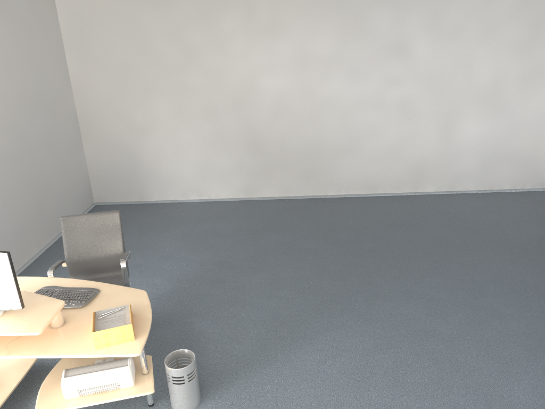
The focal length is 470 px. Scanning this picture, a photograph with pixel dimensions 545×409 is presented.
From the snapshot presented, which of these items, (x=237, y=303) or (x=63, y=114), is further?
(x=63, y=114)

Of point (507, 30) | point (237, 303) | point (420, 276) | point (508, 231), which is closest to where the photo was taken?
point (237, 303)

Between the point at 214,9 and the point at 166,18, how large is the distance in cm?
67

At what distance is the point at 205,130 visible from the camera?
6878mm

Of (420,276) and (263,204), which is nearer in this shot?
(420,276)

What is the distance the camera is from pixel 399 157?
689 cm

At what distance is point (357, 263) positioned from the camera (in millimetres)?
5124

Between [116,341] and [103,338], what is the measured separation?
80 millimetres

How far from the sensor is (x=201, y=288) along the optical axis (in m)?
4.79

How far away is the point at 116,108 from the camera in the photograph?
6.82 metres

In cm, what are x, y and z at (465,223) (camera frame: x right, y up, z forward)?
(245, -25, 597)

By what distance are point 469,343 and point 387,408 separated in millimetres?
1035

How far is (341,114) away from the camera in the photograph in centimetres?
671

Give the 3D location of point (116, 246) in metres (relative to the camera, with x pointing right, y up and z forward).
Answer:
(-1.33, -0.36, 4.02)

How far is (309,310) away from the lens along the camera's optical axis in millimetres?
4328

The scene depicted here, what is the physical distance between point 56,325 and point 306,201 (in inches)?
179

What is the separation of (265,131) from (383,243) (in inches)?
95.6

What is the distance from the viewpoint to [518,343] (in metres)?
3.75

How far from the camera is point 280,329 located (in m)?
4.08

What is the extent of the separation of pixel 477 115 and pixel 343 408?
495 centimetres

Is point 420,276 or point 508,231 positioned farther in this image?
point 508,231

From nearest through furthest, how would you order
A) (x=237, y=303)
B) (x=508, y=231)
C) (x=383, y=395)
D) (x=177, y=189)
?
(x=383, y=395) → (x=237, y=303) → (x=508, y=231) → (x=177, y=189)

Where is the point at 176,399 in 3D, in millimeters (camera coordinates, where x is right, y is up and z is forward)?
(-654, -1328, 3212)
